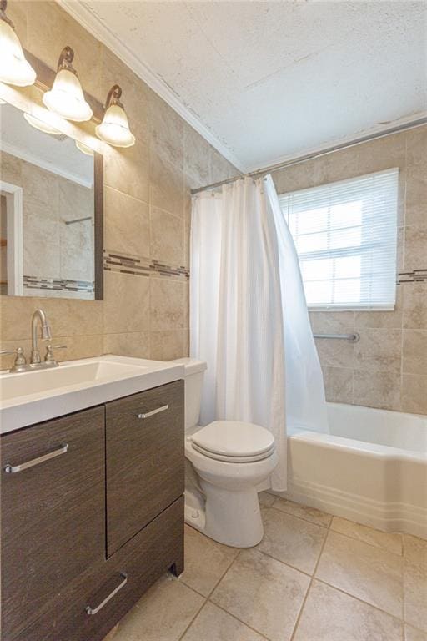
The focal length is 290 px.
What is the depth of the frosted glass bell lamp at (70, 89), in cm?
111.4
